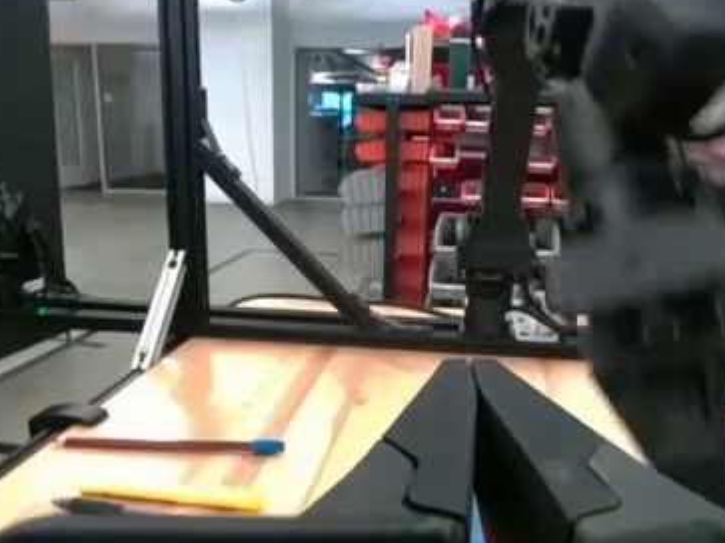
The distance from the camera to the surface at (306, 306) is 34.8 inches.
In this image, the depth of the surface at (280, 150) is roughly 201.6 inches.
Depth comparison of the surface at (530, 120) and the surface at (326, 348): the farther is the surface at (326, 348).
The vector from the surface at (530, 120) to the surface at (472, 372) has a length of 21.6 inches.
